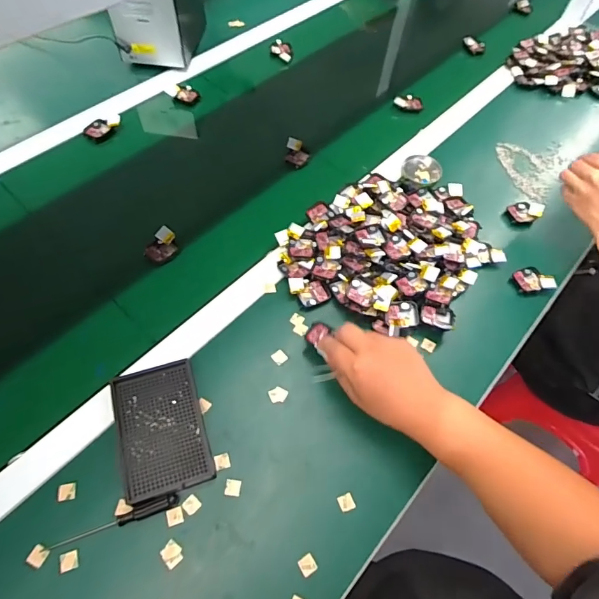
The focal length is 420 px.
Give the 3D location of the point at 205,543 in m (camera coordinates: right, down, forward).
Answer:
(-0.096, 0.249, 0.426)

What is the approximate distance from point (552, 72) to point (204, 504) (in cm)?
99.9

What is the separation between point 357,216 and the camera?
60.5cm

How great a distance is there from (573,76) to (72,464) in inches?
43.20

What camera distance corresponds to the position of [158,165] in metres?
0.859

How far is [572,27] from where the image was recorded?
956 mm

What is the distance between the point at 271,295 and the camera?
1.885 ft

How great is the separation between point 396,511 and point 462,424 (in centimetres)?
12.6

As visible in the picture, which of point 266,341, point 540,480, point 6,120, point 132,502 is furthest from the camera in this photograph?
point 6,120

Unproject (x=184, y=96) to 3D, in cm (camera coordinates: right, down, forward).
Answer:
(-21.0, -37.0, 76.2)

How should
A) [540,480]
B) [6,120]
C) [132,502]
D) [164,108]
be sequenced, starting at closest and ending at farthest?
[540,480], [132,502], [6,120], [164,108]

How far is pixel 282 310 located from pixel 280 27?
0.780m

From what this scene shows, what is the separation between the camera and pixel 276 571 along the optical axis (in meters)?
0.420

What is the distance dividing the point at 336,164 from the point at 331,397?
15.97 inches

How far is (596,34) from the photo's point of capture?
2.967 ft

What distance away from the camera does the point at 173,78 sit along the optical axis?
788mm

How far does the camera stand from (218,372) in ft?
1.674

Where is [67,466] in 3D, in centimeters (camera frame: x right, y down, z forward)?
(-25.0, 18.0, 45.1)

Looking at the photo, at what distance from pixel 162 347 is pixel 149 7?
611mm

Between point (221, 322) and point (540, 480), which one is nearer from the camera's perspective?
point (540, 480)

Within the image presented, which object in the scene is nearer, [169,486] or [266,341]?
[169,486]

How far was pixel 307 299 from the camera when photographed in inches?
22.21

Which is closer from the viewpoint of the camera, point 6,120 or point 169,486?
point 169,486
